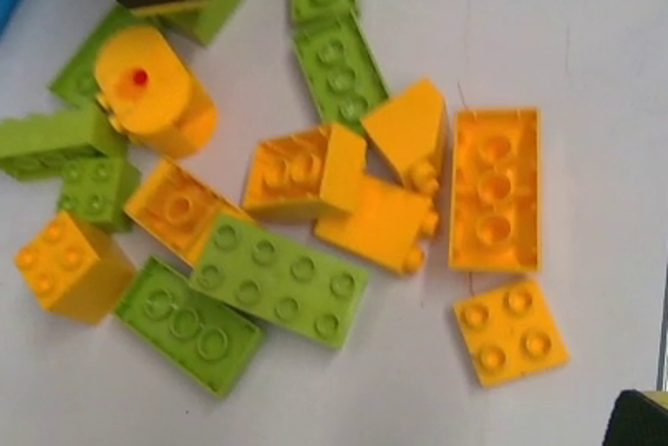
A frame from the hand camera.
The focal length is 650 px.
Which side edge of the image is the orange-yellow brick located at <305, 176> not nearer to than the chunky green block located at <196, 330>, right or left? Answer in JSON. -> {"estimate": "left"}
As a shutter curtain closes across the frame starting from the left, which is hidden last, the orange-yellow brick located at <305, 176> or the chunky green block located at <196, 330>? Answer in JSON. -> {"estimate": "the orange-yellow brick"}
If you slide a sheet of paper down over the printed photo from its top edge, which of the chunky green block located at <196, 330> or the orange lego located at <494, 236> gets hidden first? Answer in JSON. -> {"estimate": "the orange lego"}
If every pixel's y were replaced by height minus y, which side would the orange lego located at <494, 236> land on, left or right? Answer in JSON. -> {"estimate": "right"}
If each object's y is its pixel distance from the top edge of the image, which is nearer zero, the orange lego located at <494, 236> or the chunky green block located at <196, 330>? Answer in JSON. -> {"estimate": "the orange lego"}
